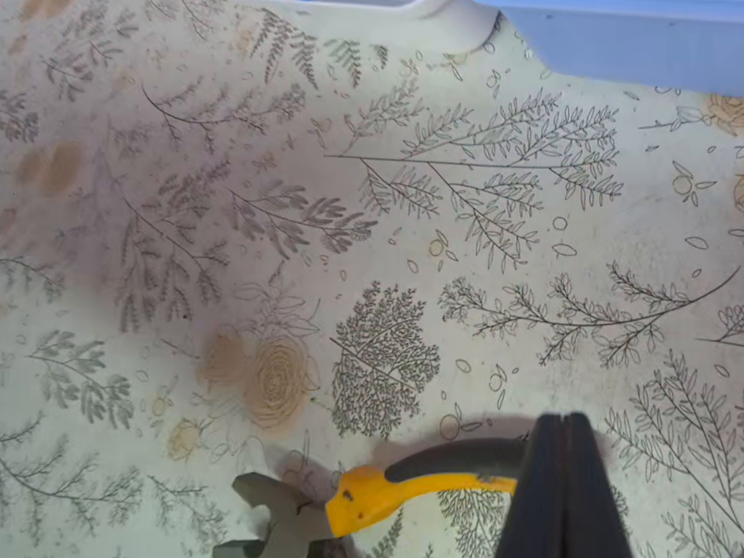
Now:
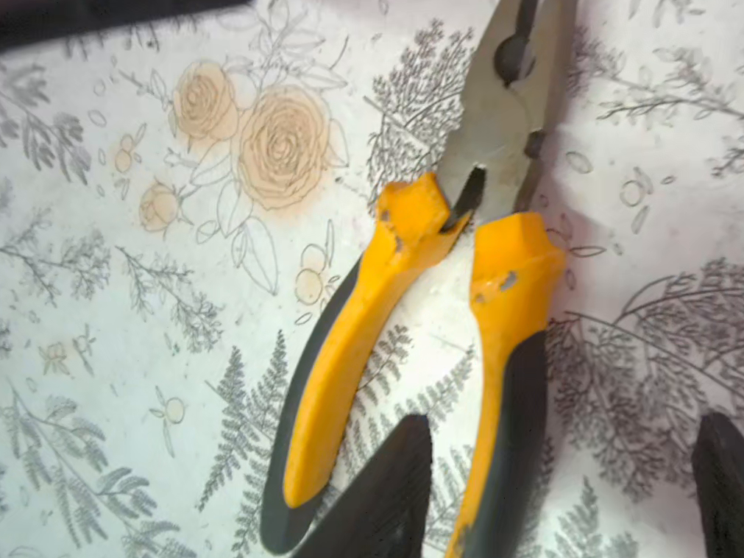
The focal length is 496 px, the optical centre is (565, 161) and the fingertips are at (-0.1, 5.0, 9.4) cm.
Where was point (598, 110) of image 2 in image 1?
[473, 329]
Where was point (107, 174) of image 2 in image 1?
[146, 418]
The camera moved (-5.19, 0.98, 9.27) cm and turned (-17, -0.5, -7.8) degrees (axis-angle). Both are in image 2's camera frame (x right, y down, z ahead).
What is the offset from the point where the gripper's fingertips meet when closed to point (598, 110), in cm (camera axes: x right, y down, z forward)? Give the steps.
Same point in image 1: (473, 329)
Lens distortion: small
Without the rotation = (473, 329) rotated by (17, 0.5, 7.8) degrees = (471, 163)
Parallax in x = 471 - 598 = -127 px
Pixels from centre = 471 - 565 = -94 px
Depth = (focal length × move right - pixels from centre × move ahead) / parallax = (496 × (-5.19) - (-94) × 9.27) / (-127) = (-2574.24 - (-871.38)) / (-127) = -1702.86 / (-127) = 13.4 cm
Right of the camera = (x - centre x) × depth / focal length = (598 - 565) × 13.4 / 496 = 0.9 cm
Down from the camera = (y - centre y) × depth / focal length = (110 - 161) × 13.4 / 496 = -1.4 cm
From the fingertips = (right, down, depth) - fingertips = (0.9, -1.4, 13.4) - (-0.1, 5.0, 9.4) = (1.0, -6.4, 4.0) cm
Between the fingers? no
